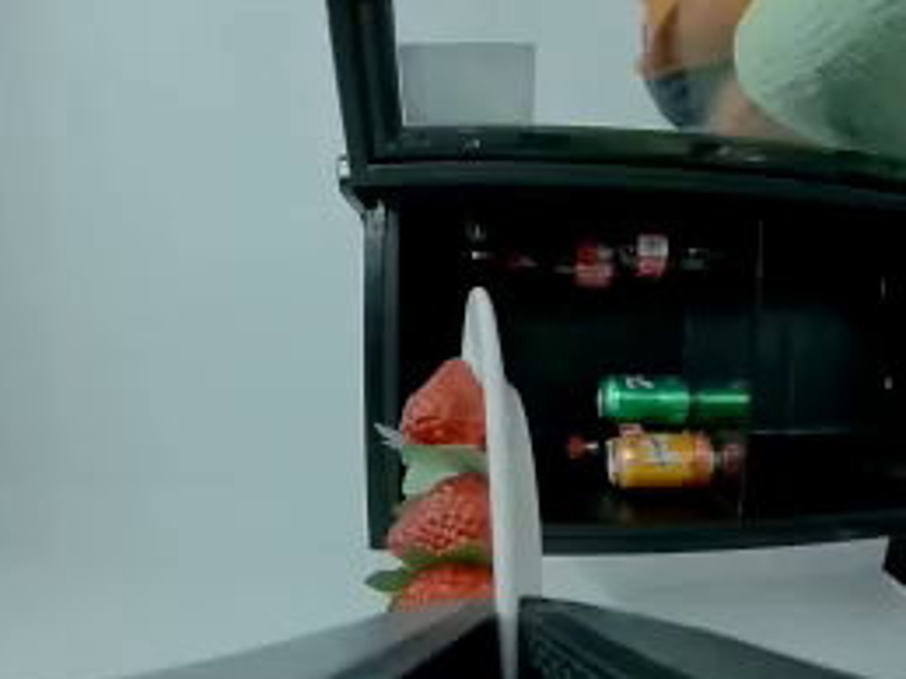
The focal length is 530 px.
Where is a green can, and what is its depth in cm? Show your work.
Position in the image: (627, 393)
Endpoints: (599, 400), (750, 400)
Span in pixels = 750 - 599 = 151 px
Real span ≈ 20.0 cm
Depth = focal length · real span / span in pixels = 530 · 20.0 / 151 = 70.2 cm
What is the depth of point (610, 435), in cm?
66.9
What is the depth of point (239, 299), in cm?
97.0
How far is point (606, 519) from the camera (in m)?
0.527
